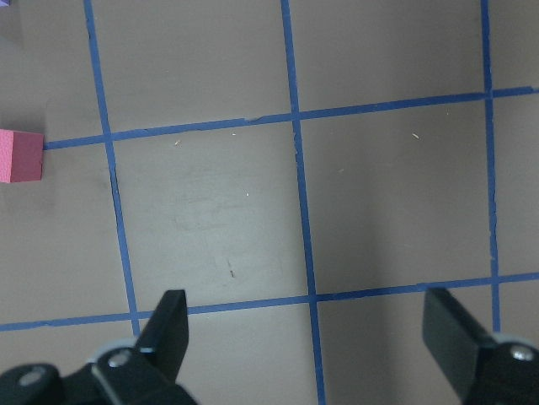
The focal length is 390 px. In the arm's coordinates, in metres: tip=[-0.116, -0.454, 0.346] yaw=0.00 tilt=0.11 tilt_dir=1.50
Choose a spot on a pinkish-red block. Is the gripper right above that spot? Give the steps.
Pinkish-red block: pixel (21, 148)
Where the gripper would land: (289, 204)
Offset right in the picture ≈ -0.315 m
Offset up in the picture ≈ 0.076 m
Picture right, in the arm's axes = (cos(yaw), sin(yaw)) = (cos(0.00), sin(0.00)) = (1.000, 0.000)
Picture up, in the arm's axes = (-sin(yaw), cos(yaw)) = (0.000, 1.000)
Move = offset right × picture right + offset up × picture up = -0.315 × (1.000, 0.000) + 0.076 × (0.000, 1.000) = (-0.315, 0.076) m
Target = tip + move = (-0.116, -0.454) + (-0.315, 0.076) = (-0.431, -0.378) m
Length of the move = √((-0.315)² + 0.076²) = 0.324 m
Lined up (within 0.02 m)? 0.324 ≥ 0.02, so no
